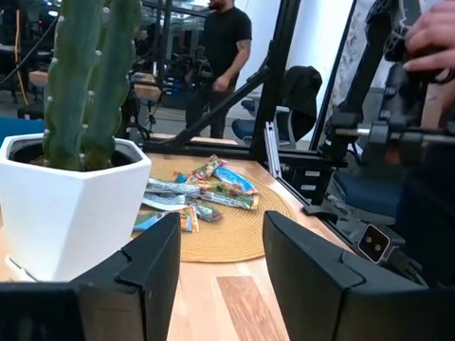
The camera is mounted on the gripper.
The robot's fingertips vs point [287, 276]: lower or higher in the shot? The robot's fingertips are higher in the shot.
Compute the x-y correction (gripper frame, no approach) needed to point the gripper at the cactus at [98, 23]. Move the gripper 0.088 metres left and 0.085 metres up.
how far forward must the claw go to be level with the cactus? The cactus: 0.170 metres.
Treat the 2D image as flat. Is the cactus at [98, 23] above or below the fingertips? The cactus at [98, 23] appears above the fingertips in the 2D image.
